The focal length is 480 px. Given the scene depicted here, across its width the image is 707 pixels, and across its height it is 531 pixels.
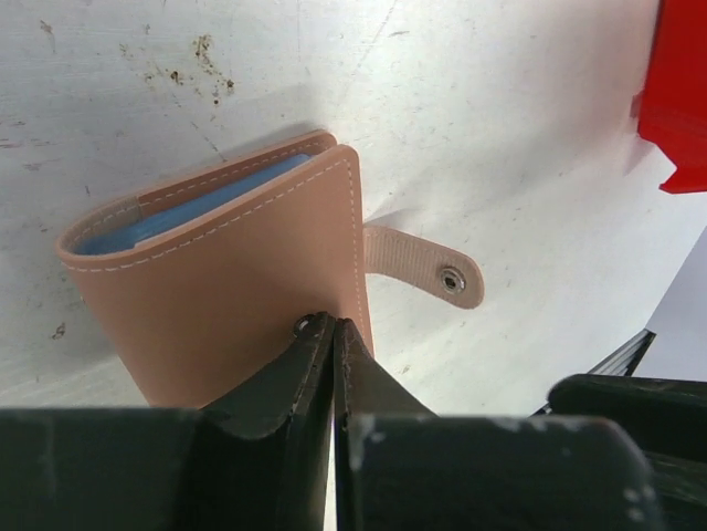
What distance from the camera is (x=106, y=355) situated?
0.13 meters

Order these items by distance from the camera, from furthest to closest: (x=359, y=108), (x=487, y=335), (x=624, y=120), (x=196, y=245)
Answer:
1. (x=487, y=335)
2. (x=624, y=120)
3. (x=359, y=108)
4. (x=196, y=245)

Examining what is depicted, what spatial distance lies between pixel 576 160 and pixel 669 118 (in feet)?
0.19

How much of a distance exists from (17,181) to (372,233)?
0.347 ft

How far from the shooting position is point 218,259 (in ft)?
0.37

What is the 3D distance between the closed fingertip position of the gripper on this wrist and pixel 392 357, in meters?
0.10

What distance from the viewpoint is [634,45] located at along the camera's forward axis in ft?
0.75

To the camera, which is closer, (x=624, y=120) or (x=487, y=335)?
(x=624, y=120)

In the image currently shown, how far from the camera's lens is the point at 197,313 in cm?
11.6

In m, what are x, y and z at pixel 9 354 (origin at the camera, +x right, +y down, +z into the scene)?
(-0.085, 0.022, 0.116)

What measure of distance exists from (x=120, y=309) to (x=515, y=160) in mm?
176

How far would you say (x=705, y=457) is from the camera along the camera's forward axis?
0.12 meters

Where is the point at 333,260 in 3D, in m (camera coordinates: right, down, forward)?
(-0.006, -0.001, 0.143)

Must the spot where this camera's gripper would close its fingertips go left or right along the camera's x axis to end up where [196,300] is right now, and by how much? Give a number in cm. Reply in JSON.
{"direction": "left", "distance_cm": 3.2}

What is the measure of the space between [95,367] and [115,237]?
4.4 centimetres

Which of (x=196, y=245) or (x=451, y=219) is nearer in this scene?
(x=196, y=245)

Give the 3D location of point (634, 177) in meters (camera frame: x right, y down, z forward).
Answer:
(0.190, -0.059, 0.322)

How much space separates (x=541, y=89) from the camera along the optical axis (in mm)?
201

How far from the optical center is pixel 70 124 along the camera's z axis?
99 millimetres

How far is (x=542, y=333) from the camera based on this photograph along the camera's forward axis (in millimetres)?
372

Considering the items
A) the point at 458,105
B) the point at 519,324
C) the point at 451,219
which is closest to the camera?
the point at 458,105

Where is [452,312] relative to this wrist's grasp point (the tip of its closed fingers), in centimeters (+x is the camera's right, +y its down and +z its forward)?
(5.9, 0.6, 10.6)

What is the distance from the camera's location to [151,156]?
11.4 centimetres

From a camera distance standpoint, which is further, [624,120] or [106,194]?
[624,120]

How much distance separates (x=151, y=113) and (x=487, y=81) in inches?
4.76

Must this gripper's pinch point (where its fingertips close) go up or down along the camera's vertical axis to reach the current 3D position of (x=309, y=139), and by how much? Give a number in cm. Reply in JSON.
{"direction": "up", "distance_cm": 5.5}
